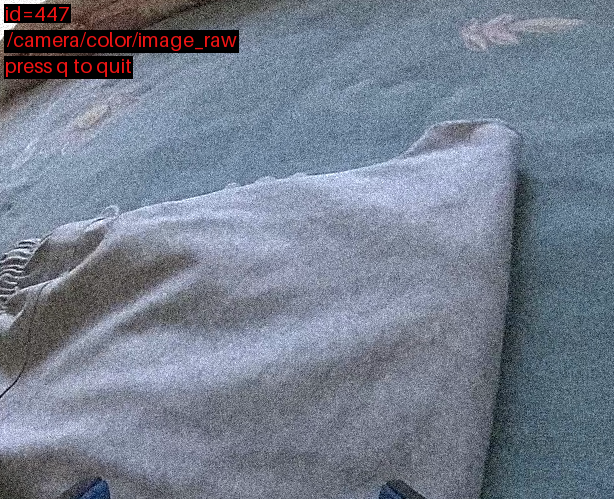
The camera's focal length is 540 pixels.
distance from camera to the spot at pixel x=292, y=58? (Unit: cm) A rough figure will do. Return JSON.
{"answer_cm": 56}

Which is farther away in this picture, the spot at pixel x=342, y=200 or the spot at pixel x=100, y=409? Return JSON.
{"answer": "spot at pixel x=342, y=200"}

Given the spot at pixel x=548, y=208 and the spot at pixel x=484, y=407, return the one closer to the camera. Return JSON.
{"answer": "spot at pixel x=484, y=407"}

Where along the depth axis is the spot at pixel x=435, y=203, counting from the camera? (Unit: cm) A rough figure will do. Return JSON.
{"answer_cm": 25}

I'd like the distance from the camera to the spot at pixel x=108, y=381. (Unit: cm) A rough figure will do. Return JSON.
{"answer_cm": 24}

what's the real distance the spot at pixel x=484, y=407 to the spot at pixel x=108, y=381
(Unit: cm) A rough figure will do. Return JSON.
{"answer_cm": 16}

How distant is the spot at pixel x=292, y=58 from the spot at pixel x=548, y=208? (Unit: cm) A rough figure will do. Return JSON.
{"answer_cm": 37}

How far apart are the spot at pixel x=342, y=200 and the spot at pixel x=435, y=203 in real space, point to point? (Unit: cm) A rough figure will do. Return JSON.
{"answer_cm": 5}

